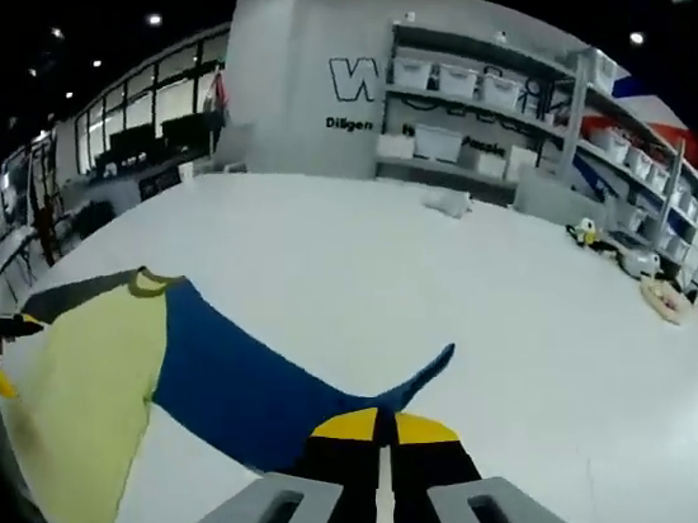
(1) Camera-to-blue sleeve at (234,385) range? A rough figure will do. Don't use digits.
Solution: Twenty-four centimetres
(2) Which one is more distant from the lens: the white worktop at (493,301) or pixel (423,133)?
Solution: Pixel (423,133)
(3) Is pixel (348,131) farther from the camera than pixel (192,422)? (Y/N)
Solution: Y
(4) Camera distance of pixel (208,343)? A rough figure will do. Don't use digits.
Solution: Twenty-eight centimetres
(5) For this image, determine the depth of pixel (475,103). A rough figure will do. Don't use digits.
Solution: One hundred fifty-three centimetres
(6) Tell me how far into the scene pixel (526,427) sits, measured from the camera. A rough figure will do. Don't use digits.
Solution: Nineteen centimetres
